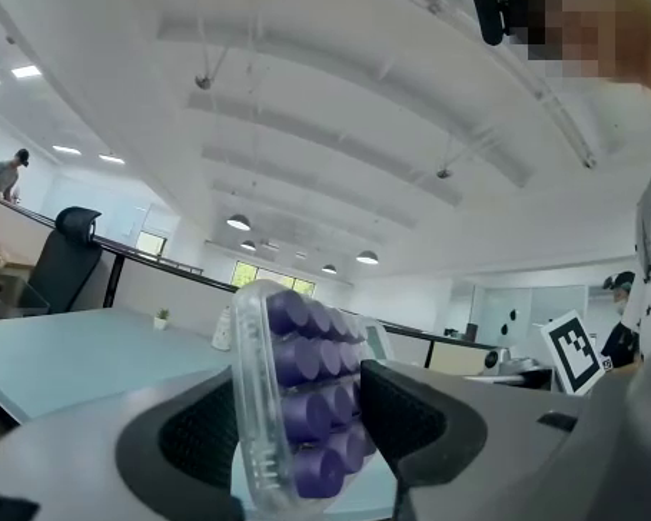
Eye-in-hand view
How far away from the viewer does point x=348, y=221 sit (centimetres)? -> 549.6
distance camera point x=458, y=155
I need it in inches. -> 108.8
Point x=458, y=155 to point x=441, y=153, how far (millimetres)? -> 318
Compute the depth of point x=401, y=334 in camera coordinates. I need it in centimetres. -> 118.2
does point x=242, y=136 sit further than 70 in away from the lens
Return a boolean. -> True
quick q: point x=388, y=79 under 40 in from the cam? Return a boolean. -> False
